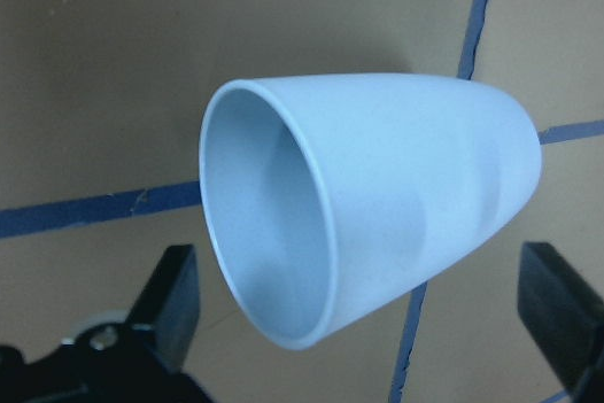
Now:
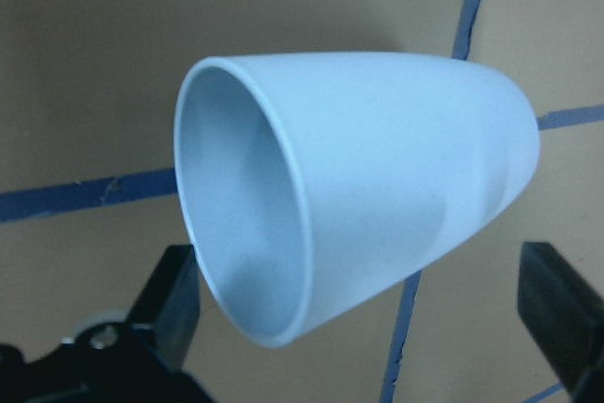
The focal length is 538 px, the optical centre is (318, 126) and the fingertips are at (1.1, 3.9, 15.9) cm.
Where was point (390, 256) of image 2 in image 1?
[406, 264]
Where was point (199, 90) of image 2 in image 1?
[223, 109]
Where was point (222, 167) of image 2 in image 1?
[243, 180]
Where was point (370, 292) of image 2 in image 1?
[387, 298]
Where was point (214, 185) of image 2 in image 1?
[235, 197]
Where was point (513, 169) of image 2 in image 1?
[516, 182]
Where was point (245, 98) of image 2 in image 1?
[270, 117]
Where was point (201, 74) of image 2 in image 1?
[228, 95]
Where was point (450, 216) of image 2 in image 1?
[457, 227]
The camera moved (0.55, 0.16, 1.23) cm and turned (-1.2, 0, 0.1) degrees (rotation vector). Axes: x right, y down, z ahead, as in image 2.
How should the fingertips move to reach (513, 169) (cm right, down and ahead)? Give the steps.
Match in image 1: (516, 182)
Lens distortion: small
With the camera's turn undone = (516, 182) rotated by (1.2, 0, -0.1) degrees = (516, 170)
Disparity in x = 516 - 513 = 3 px, too small to triangulate
Depth by eye ≈ 18.1 cm
Right of the camera = (x - centre x) × depth / focal length = (513 - 318) × 18.1 / 538 = 6.6 cm
Down from the camera = (y - centre y) × depth / focal length = (169 - 126) × 18.1 / 538 = 1.4 cm
From the fingertips = (right, down, depth) - fingertips = (6.6, 1.4, 18.1) - (1.1, 3.9, 15.9) = (5.5, -2.5, 2.2) cm
If I closed now, would that point be between the fingertips? no
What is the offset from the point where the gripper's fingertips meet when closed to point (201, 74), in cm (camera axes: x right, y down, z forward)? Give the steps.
Match in image 1: (228, 95)
Lens distortion: small
With the camera's turn undone = (228, 95) rotated by (1.2, 0, -0.1) degrees = (228, 84)
Disparity in x = 228 - 201 = 27 px
Pixels from centre = 228 - 318 = -90 px
Depth = (focal length × move right - pixels from centre × move ahead) / disparity = (538 × 0.55 - (-90) × 1.23) / 27 = (295.9 - (-110.7)) / 27 = 406.6 / 27 = 15.1 cm
Right of the camera = (x - centre x) × depth / focal length = (201 - 318) × 15.1 / 538 = -3.3 cm
Down from the camera = (y - centre y) × depth / focal length = (74 - 126) × 15.1 / 538 = -1.5 cm
From the fingertips = (right, down, depth) - fingertips = (-3.3, -1.5, 15.1) - (1.1, 3.9, 15.9) = (-4.4, -5.4, -0.8) cm
If I closed now, would that point be between the fingertips? no
